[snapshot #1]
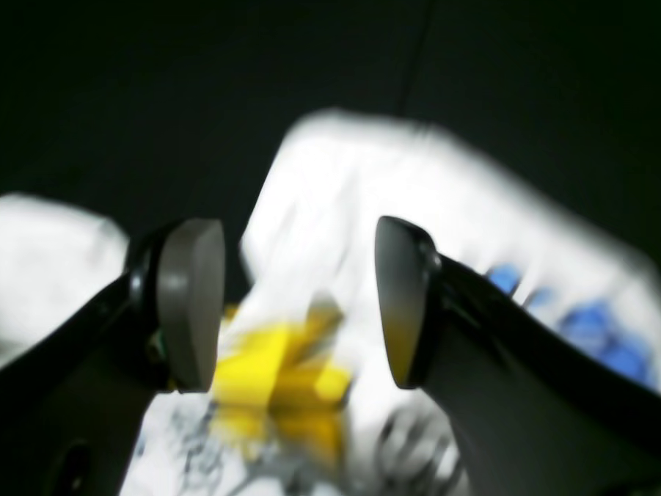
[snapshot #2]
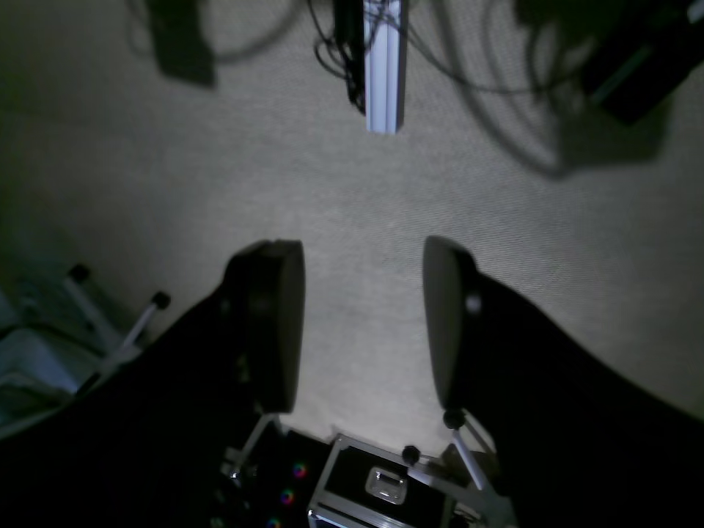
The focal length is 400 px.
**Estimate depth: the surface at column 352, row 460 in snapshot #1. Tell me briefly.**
I'd estimate 21.7 centimetres.

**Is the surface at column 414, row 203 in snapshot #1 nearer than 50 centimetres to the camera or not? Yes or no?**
yes

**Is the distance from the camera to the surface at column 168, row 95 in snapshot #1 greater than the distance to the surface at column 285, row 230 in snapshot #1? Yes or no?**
yes

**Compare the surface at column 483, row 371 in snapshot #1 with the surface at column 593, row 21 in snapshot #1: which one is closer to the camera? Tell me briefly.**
That would be the surface at column 483, row 371 in snapshot #1.

